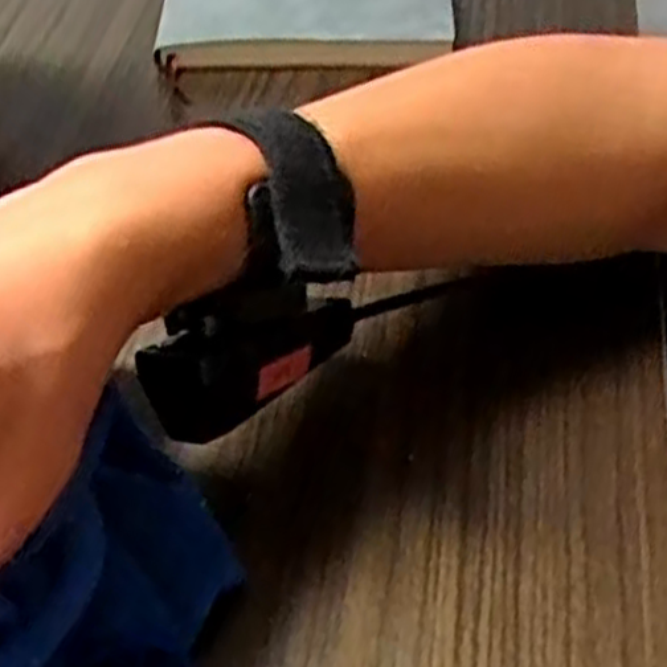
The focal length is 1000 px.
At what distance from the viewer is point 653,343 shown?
14.31 inches

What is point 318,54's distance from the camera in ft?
1.560

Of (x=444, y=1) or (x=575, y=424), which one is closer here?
(x=575, y=424)

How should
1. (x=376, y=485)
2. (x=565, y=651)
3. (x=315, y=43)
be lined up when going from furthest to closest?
(x=315, y=43) → (x=376, y=485) → (x=565, y=651)

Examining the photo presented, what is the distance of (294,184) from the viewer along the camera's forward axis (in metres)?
0.268

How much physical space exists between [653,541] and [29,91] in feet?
1.137

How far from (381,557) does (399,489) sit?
28 mm

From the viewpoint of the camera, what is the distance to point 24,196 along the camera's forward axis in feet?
0.842

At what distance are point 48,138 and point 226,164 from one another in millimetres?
234

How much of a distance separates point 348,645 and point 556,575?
0.227ft

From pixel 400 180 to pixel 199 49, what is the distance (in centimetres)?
21.6

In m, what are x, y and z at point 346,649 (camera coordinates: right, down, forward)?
(0.004, 0.094, 0.299)

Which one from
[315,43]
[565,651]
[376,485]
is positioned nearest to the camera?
[565,651]

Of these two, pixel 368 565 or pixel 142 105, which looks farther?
pixel 142 105

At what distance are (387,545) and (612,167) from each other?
0.143 metres

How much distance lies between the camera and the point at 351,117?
295mm

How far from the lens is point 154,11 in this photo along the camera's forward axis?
0.509 meters

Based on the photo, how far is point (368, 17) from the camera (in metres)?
0.490

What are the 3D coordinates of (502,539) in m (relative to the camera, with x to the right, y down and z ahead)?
(0.054, 0.066, 0.323)

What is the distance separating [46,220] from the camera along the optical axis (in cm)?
24.7

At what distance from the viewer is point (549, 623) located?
0.303m

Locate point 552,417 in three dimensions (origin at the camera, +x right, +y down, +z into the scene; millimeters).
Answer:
(77, 30, 354)

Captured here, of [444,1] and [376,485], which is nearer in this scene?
[376,485]
